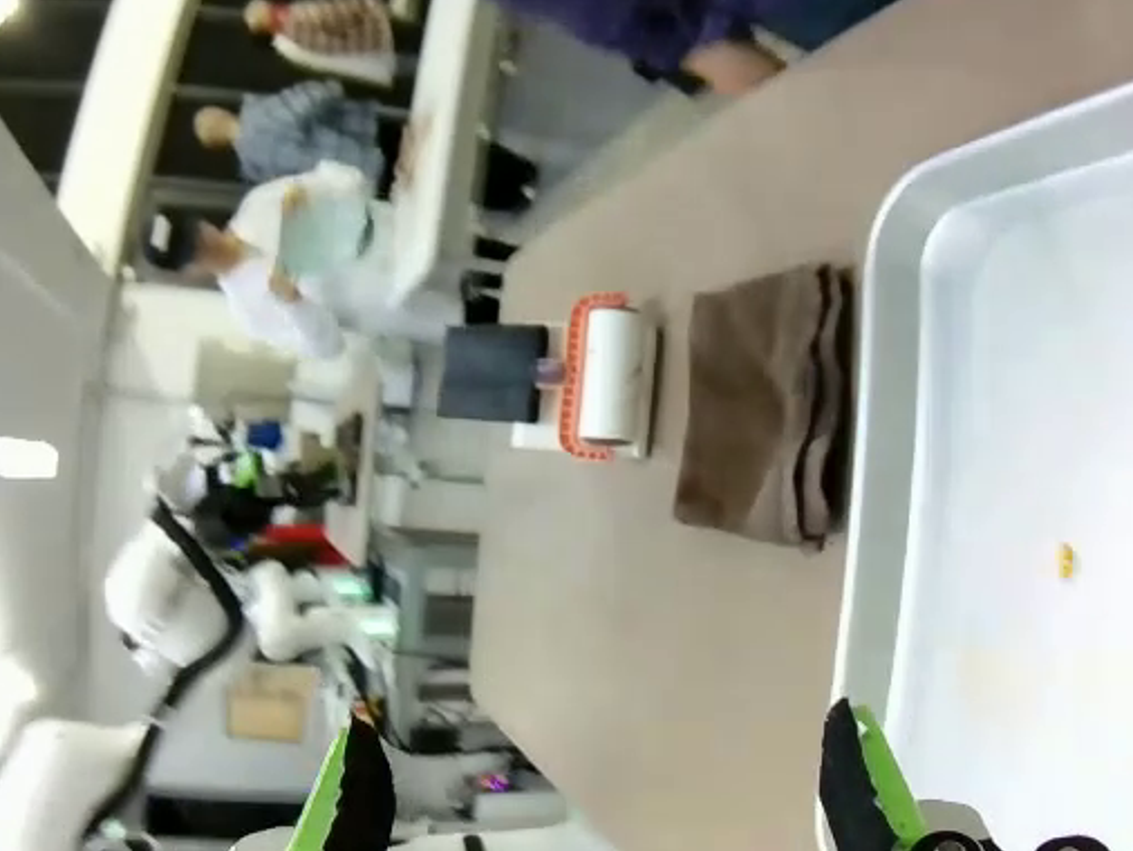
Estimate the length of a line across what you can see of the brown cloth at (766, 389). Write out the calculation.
Real span ≈ 16.0 cm
Endpoints: (753, 538), (776, 277)
Span in the image = √((776 - 753)² + (538 - 277)²) = 262 px
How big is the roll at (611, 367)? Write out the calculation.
Real span ≈ 10.4 cm
Endpoints: (607, 444), (615, 310)
Span in the image = √((615 - 607)² + (444 - 310)²) = 134 px
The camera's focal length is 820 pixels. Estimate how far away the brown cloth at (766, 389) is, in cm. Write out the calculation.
Depth = focal length · real span / span in the image = 820 · 16.0 / 262 = 50.1 cm
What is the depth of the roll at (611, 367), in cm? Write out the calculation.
Depth = focal length · real span / span in the image = 820 · 10.4 / 134 = 63.6 cm
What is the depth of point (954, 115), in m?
0.355
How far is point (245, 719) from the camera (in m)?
2.974
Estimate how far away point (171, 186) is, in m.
4.476
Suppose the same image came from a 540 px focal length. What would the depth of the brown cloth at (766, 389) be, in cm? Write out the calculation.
Depth = focal length · real span / span in the image = 540 · 16.0 / 262 = 33.0 cm
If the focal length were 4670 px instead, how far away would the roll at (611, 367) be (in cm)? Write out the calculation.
Depth = focal length · real span / span in the image = 4670 · 10.4 / 134 = 362.4 cm
